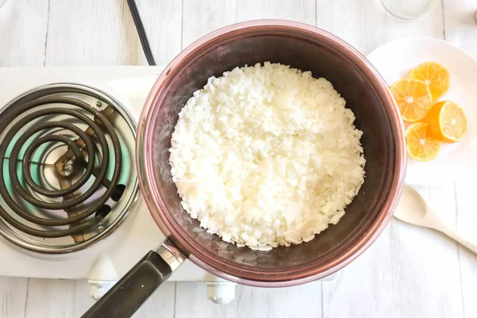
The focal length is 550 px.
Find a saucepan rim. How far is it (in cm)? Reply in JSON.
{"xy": [245, 273], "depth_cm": 41.4}
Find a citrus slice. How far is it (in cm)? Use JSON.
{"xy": [412, 98], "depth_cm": 59.8}
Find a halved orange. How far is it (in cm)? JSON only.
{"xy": [446, 121], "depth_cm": 59.4}
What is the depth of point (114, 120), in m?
0.50
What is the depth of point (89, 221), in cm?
48.1
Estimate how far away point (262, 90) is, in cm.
47.6
